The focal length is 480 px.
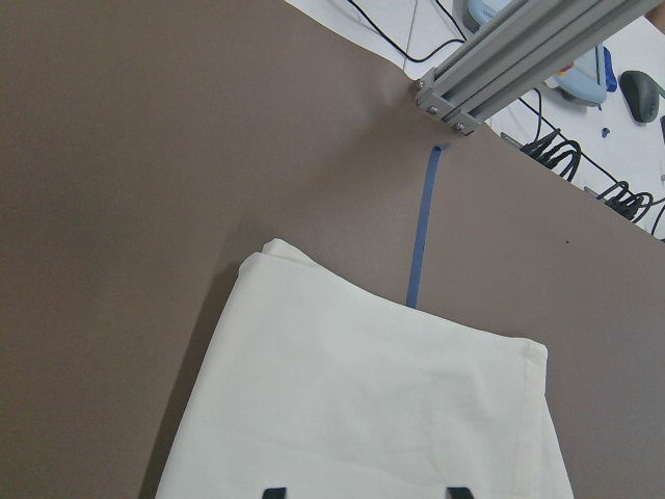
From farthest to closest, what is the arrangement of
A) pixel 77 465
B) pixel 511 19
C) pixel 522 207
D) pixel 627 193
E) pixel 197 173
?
pixel 627 193
pixel 522 207
pixel 511 19
pixel 197 173
pixel 77 465

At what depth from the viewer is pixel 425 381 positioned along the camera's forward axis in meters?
0.374

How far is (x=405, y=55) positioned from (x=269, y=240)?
1.320 ft

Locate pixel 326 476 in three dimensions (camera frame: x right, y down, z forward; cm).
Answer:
(-0.4, 14.5, 31.2)

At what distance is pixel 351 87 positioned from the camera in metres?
0.421

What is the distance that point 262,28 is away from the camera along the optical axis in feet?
1.281

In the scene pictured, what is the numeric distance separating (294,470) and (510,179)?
0.355 meters

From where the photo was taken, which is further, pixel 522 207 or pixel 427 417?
pixel 522 207

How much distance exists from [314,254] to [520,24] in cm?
22.6

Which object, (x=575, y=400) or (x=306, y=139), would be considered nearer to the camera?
(x=306, y=139)

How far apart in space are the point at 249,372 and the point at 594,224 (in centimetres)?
44.3

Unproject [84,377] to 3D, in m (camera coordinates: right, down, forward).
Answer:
(-0.134, 0.068, 0.261)

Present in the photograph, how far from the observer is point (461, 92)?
0.421 metres

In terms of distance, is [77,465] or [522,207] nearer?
[77,465]

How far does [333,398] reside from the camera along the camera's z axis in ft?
1.087

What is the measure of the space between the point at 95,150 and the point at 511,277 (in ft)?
1.194

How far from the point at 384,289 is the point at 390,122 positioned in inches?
6.12

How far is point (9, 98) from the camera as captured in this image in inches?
11.13

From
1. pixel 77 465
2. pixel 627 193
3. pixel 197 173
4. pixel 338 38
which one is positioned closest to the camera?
pixel 77 465

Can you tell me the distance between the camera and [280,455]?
0.987ft

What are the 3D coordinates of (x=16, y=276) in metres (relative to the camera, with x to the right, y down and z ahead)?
(-0.170, 0.013, 0.259)

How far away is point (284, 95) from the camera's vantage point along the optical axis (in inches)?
15.09

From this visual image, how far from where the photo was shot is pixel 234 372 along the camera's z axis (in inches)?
11.85
